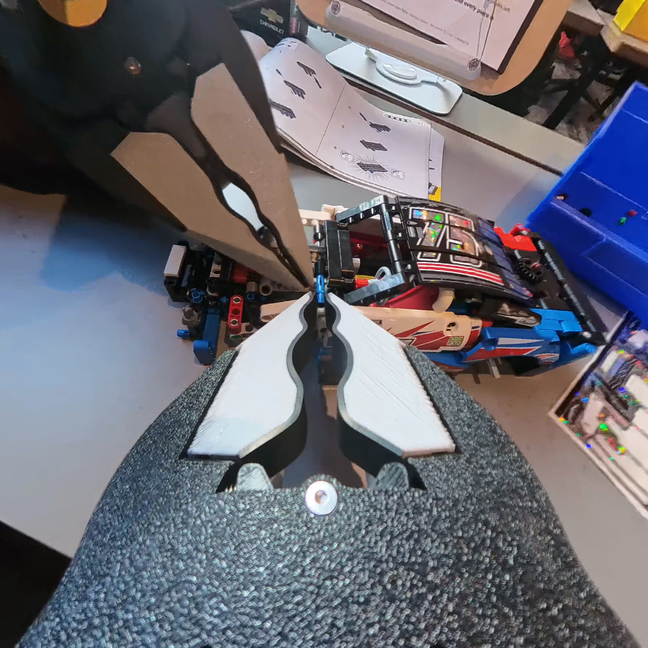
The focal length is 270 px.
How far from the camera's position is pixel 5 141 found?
0.188m

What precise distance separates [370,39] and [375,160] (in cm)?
18.0

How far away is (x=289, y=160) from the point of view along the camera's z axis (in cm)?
29.5

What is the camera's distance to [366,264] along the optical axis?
0.196 m

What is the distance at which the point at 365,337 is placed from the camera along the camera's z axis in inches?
4.03

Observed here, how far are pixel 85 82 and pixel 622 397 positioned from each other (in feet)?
1.281

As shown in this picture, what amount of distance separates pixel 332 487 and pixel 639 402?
1.019 feet

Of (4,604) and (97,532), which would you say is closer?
(97,532)

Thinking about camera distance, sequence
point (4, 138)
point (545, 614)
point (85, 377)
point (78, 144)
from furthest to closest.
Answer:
point (4, 138)
point (85, 377)
point (78, 144)
point (545, 614)

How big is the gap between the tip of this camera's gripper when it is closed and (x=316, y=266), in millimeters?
27

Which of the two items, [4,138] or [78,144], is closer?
[78,144]

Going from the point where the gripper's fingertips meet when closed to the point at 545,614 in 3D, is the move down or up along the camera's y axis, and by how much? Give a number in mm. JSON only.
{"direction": "down", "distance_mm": 56}

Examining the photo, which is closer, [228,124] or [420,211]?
[228,124]

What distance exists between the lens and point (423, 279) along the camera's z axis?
143mm

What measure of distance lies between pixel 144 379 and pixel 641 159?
0.653 metres

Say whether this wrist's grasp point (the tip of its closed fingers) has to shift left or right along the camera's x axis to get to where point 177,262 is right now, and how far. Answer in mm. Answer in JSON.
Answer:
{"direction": "left", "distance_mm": 90}

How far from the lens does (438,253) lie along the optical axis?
15.6 cm

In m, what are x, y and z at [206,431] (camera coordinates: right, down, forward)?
(-0.029, 0.027, 0.068)

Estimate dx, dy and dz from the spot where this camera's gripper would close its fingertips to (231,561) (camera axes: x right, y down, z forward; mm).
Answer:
(-14, 52, -109)

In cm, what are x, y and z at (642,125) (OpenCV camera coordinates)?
(43.1, -26.9, 36.8)

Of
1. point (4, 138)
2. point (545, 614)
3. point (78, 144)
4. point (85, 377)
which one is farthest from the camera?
point (4, 138)

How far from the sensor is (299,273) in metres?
0.146

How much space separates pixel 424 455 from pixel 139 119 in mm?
171

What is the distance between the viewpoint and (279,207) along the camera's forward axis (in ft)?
0.432

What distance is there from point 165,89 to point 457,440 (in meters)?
0.175

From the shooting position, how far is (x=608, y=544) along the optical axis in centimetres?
16.4

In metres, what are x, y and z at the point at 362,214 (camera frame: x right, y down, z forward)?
(0.026, -0.074, 0.182)
